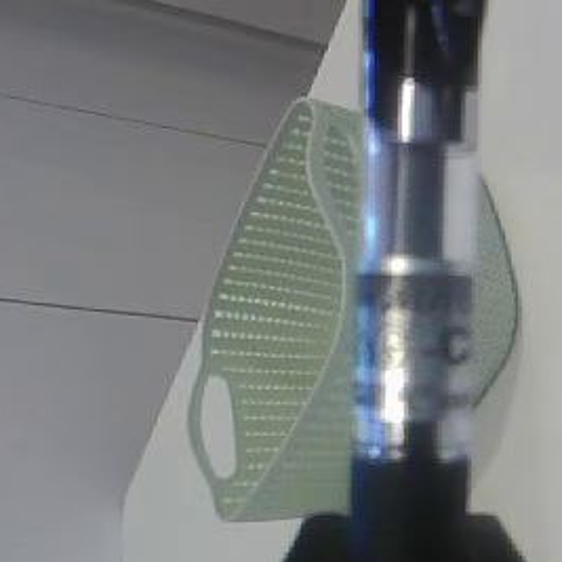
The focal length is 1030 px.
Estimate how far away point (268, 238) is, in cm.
57.4
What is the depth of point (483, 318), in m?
0.450
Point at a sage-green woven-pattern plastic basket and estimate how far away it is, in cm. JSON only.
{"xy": [281, 310], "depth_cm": 60.8}
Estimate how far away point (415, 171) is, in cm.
9.4
